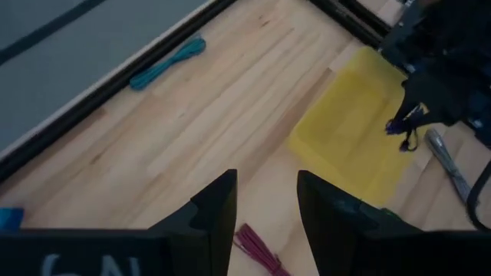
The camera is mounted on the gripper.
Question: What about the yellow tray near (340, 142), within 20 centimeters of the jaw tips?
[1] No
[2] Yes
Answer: [1]

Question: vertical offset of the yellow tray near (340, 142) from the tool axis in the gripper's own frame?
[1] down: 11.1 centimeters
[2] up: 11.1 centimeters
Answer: [1]

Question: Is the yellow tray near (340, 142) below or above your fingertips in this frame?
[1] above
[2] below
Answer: [1]

